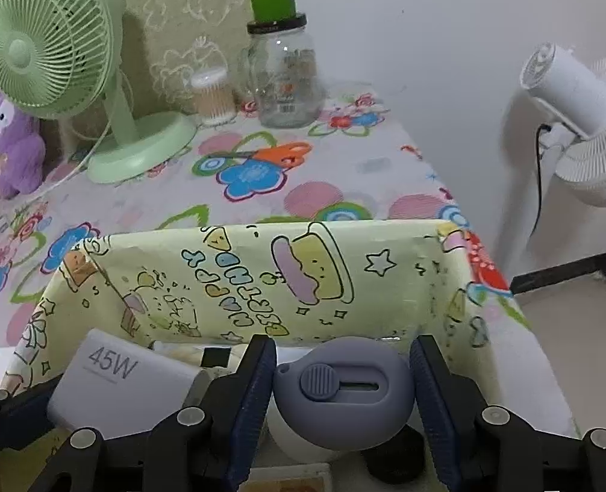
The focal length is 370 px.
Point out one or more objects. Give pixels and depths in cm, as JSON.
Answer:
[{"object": "purple cutter", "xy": [346, 397], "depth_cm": 10.5}, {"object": "yellow box", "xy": [285, 285], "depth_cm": 17.5}, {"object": "worktop", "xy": [285, 177], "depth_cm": 37.2}]

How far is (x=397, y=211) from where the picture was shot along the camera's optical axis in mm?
309

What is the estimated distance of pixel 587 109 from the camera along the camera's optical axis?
40.7 centimetres

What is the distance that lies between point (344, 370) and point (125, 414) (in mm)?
77

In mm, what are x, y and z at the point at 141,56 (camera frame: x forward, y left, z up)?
(494, 262, 297)

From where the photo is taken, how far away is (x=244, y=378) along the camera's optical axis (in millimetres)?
96

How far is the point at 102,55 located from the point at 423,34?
0.468m

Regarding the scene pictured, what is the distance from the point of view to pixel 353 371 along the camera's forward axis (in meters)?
0.110

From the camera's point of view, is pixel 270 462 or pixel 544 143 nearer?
pixel 270 462

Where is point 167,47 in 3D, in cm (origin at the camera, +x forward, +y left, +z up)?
(49.1, 21.8, 30.5)

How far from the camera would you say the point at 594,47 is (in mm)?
488

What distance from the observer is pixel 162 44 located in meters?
0.487

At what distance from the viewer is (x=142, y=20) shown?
1.494 ft

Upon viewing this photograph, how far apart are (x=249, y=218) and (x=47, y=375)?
224 mm

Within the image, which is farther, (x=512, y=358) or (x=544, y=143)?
(x=544, y=143)

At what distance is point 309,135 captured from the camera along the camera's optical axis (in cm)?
43.4

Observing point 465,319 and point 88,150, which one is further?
point 88,150

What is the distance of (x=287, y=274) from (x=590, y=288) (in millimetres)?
1302
